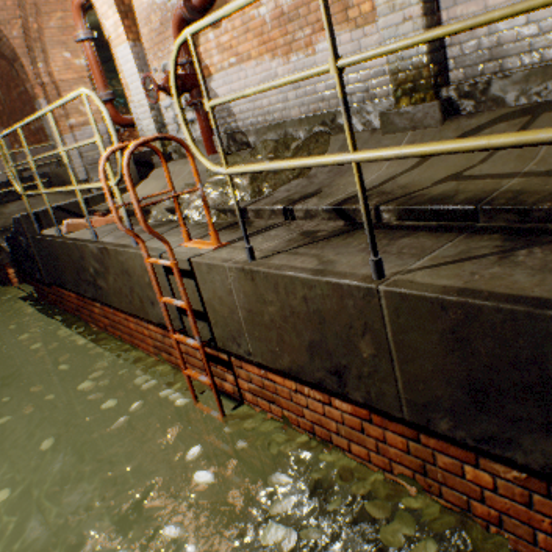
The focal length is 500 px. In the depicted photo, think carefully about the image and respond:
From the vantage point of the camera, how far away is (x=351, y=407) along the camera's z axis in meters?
2.78

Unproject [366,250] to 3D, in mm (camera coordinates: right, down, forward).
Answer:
(495, -139, 2652)

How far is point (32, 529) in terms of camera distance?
9.20m

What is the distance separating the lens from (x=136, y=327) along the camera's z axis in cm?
521

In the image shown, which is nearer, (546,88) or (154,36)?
(546,88)

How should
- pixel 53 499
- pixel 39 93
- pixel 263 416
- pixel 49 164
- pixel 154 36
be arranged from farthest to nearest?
pixel 49 164 > pixel 39 93 > pixel 53 499 > pixel 154 36 > pixel 263 416

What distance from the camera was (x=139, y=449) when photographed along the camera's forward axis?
7.19 metres

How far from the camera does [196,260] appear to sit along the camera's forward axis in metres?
3.42

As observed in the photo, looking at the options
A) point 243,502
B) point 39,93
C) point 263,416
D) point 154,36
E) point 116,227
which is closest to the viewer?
point 263,416

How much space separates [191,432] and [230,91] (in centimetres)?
404

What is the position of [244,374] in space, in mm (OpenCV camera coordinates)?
(-211, 703, 3676)

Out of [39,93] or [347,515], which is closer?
[347,515]

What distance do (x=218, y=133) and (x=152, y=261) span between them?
50.0 inches

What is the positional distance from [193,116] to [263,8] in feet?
7.33

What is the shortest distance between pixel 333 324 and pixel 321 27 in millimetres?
3493

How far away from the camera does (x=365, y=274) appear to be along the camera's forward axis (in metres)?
2.32

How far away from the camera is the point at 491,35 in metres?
3.53

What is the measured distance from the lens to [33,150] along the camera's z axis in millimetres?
13980

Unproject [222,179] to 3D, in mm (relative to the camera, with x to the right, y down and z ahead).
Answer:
(-580, -1104, 5669)

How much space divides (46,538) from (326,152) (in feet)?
26.4

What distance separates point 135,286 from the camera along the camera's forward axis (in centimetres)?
458

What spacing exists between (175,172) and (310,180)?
3.37m

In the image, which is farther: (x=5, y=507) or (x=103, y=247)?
(x=5, y=507)
